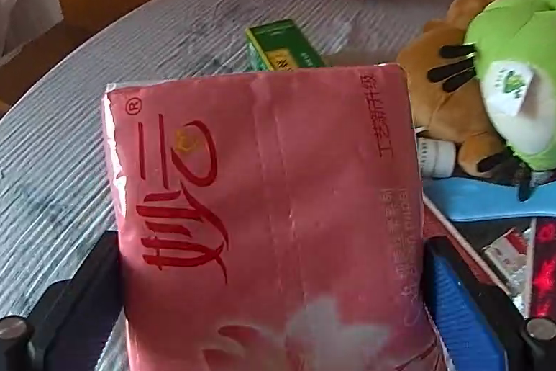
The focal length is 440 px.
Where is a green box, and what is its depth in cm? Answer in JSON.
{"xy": [281, 48], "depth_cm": 41.7}
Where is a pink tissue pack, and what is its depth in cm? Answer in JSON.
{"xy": [273, 245], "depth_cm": 10.5}
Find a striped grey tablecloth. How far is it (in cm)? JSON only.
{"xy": [21, 209], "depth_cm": 34.9}
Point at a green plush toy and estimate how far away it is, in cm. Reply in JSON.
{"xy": [554, 65], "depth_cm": 23.4}
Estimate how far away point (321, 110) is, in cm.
11.3
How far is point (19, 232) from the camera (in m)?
0.332
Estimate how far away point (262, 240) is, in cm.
10.5
